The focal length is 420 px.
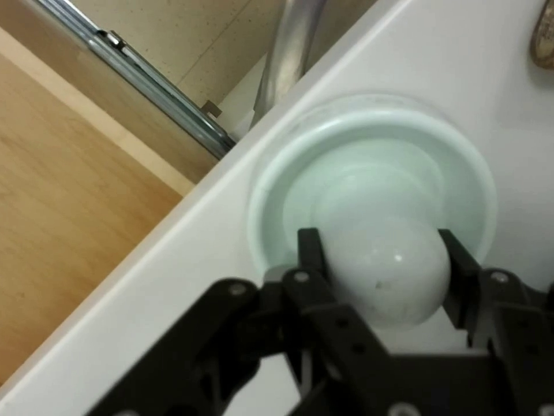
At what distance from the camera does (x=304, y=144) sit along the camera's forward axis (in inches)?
6.09

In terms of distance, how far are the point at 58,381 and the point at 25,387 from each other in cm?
2.1

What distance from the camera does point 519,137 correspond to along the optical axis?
177 millimetres

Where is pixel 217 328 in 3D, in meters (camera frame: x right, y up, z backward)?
(-0.014, -0.029, -0.101)

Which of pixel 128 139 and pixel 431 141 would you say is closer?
pixel 431 141

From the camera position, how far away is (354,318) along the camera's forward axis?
98mm

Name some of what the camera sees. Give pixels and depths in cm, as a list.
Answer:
- open drawer (38, 191): 37.7 cm

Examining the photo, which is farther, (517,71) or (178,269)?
(178,269)

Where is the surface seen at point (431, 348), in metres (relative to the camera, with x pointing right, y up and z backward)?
(0.087, -0.078, -0.233)

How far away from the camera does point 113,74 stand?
30.9cm

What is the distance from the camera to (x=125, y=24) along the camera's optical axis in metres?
0.863

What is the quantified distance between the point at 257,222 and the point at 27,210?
0.999 ft

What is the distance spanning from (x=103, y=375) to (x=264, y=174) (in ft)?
0.545

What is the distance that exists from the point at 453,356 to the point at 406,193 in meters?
0.078

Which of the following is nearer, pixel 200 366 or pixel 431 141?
pixel 200 366

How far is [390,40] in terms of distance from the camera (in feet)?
0.522

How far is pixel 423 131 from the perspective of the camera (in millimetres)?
152

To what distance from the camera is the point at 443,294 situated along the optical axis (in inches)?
5.59
